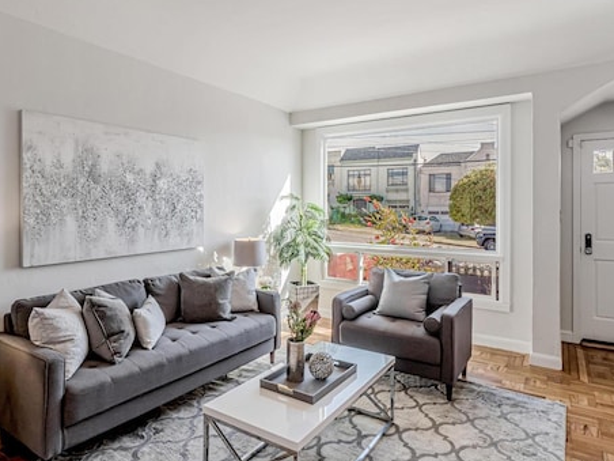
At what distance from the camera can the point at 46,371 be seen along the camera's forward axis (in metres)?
2.16

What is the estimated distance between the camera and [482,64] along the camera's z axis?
12.7 feet

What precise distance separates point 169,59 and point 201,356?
8.26ft

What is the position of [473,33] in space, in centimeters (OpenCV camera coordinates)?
(139, -165, 350)

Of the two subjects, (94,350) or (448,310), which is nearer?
(94,350)

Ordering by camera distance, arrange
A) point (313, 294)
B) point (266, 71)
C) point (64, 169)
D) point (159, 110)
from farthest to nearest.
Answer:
point (313, 294) → point (266, 71) → point (159, 110) → point (64, 169)

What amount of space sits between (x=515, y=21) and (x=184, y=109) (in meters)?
2.90

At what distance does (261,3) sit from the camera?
304 cm

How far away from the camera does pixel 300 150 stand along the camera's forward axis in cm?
561

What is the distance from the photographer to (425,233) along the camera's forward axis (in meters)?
4.87

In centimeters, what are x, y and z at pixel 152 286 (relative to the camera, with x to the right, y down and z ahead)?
(-124, 45, 342)

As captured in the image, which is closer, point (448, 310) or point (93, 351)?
point (93, 351)

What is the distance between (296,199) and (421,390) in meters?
2.76

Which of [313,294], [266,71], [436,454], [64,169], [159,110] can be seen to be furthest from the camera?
[313,294]

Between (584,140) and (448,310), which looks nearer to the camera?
(448,310)

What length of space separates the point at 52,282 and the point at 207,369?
49.6 inches

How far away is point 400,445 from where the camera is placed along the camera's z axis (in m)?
2.57

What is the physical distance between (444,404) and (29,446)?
2.60 m

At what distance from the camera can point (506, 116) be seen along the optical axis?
13.8ft

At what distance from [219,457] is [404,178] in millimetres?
3586

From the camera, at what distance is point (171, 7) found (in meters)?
3.10

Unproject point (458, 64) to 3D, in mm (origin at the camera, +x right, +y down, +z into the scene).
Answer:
(1434, -1573, 3968)

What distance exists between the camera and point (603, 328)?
14.3 ft
